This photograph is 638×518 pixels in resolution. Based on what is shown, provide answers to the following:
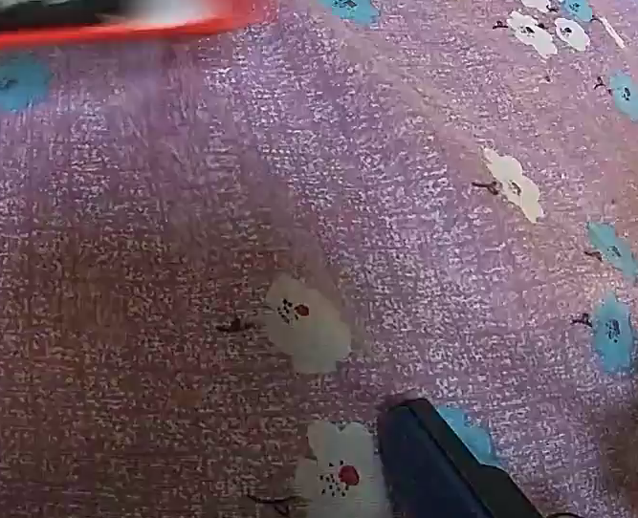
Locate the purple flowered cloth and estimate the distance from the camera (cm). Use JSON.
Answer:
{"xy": [103, 265], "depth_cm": 12.4}

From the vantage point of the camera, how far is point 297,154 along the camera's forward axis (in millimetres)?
155

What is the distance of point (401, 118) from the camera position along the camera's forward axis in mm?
174

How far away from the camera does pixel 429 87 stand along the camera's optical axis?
0.185m

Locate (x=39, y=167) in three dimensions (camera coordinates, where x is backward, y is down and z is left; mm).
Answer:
(-132, -23, 68)

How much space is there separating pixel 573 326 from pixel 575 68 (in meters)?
0.123

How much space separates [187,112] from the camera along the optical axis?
0.503ft

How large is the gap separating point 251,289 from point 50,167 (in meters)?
0.059

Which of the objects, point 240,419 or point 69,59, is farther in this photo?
point 69,59

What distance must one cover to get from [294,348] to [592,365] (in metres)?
0.084

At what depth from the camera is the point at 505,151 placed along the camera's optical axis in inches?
7.05

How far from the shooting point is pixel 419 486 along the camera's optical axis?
10.2 cm

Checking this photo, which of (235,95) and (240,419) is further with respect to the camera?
(235,95)

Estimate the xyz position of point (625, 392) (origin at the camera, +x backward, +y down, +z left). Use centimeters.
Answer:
(-14.6, 3.6, -8.8)

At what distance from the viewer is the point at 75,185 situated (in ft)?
0.434

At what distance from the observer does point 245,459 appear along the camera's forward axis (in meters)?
0.112

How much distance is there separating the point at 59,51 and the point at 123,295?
0.279 feet

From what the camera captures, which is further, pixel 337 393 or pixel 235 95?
pixel 235 95
